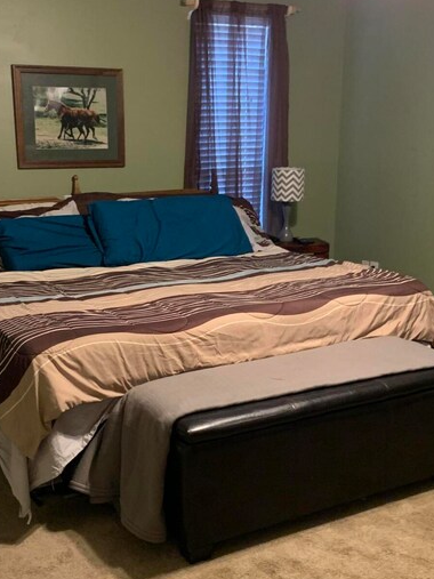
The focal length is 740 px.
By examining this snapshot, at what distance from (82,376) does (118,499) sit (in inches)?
19.9

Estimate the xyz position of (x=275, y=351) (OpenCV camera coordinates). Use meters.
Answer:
(0.23, 0.24, 2.93)

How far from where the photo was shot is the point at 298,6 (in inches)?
206

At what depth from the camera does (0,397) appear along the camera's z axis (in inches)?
101

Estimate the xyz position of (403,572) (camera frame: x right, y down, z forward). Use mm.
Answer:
(601, 913, 2375)

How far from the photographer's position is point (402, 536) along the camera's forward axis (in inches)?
102

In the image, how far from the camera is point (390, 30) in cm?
511

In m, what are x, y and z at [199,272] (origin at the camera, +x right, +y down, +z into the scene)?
(-0.09, -0.08, 3.73)

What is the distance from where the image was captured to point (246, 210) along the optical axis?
483 cm

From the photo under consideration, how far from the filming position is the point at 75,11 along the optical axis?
4514 millimetres

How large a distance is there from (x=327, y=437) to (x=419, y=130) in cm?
298

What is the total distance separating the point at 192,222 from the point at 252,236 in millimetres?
459

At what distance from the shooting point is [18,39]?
438 centimetres

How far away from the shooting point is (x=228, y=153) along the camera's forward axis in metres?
5.08

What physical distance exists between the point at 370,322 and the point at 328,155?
263 centimetres

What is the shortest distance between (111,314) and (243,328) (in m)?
0.51

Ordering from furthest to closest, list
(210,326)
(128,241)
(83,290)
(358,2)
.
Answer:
(358,2) → (128,241) → (83,290) → (210,326)

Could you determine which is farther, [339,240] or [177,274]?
[339,240]

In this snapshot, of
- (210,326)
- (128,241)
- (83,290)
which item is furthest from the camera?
(128,241)

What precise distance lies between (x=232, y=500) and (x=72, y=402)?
2.04 ft

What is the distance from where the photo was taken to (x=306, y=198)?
5.54 meters

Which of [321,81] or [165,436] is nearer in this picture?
[165,436]
